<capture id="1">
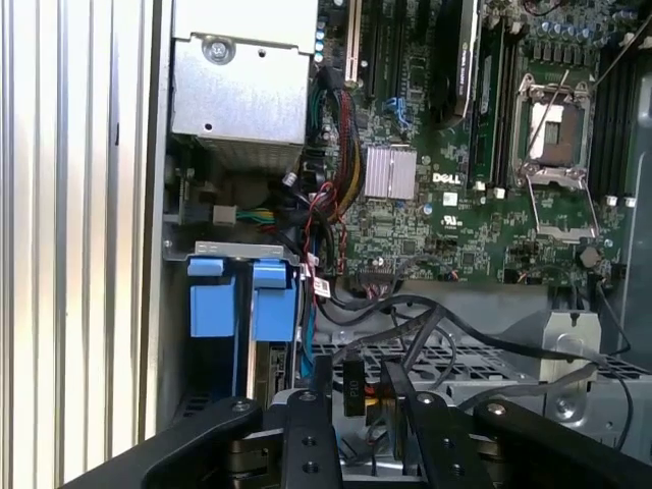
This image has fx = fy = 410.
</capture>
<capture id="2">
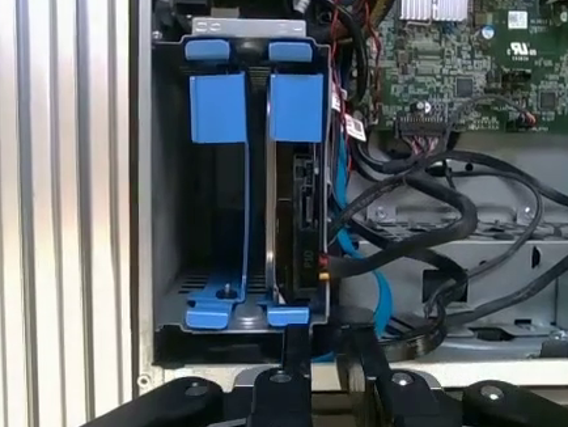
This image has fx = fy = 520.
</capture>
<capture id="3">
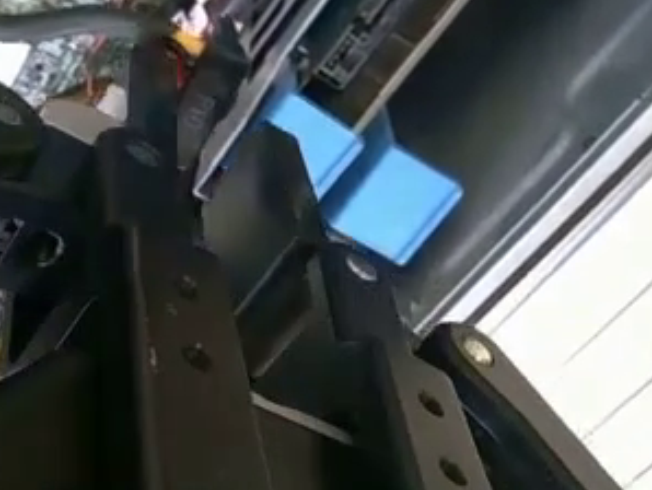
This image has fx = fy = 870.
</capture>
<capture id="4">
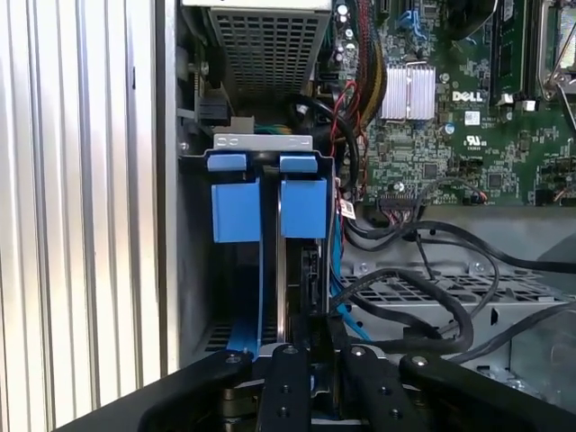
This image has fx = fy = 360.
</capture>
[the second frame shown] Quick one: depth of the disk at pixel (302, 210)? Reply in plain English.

Depth: 20.4 centimetres.

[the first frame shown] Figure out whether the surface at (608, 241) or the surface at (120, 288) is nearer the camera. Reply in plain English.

That would be the surface at (120, 288).

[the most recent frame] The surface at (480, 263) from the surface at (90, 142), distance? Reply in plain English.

Close to 35.6 centimetres.

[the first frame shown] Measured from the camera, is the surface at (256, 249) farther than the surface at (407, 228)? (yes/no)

No

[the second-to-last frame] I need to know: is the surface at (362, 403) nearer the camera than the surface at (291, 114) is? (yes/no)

Yes

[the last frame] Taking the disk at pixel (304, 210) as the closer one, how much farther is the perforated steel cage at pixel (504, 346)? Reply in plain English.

Estimated 7.0 centimetres.

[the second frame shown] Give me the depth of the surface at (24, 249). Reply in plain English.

Approximately 34.4 centimetres.

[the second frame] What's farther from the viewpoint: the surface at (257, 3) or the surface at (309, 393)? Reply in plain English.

The more distant is the surface at (257, 3).

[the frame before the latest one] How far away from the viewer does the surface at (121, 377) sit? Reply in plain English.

Roughly 7.9 centimetres from the viewpoint.

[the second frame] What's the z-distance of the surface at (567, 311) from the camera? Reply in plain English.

Roughly 26.3 centimetres from the viewpoint.

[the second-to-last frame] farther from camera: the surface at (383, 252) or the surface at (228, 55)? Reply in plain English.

The surface at (383, 252) is farther.

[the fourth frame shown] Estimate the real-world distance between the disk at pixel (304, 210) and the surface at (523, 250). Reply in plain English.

About 27.1 centimetres, straight-line.

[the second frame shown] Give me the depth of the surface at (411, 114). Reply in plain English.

About 34.0 centimetres from the camera.

